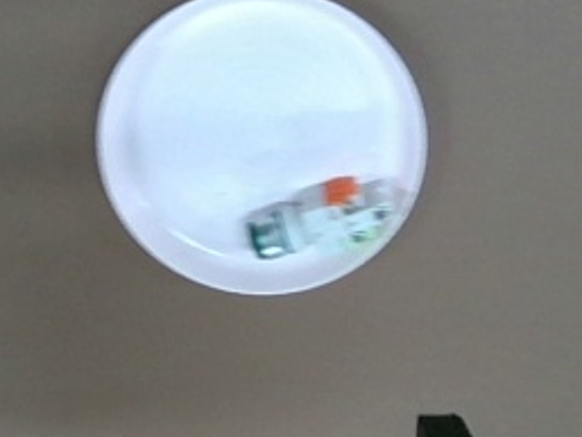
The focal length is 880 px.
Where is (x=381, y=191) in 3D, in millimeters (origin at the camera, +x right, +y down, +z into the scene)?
(51, -16, 509)

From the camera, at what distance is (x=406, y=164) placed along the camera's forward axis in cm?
51.1

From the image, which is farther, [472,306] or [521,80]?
[472,306]

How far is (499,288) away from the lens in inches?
21.82

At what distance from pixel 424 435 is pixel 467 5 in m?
0.378

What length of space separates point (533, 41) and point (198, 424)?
32.1 cm

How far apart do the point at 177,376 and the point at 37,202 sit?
0.146 meters

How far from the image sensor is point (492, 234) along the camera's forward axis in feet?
1.772

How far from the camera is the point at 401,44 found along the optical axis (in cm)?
49.4

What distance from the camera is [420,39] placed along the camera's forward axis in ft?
1.618

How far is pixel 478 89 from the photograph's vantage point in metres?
0.505

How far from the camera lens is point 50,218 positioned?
53.5cm

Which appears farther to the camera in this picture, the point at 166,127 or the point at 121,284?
the point at 121,284

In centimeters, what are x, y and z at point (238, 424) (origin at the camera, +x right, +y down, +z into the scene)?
(-3.5, 13.4, 59.3)

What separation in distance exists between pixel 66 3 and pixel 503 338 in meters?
0.335

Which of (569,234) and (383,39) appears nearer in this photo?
(383,39)

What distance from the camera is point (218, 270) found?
534 mm

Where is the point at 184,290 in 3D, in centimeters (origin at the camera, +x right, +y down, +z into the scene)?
(-6.7, 4.4, 55.4)

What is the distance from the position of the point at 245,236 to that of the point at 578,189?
19.7 centimetres

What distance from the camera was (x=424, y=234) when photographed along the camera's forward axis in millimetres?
540

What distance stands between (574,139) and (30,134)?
31.8 centimetres
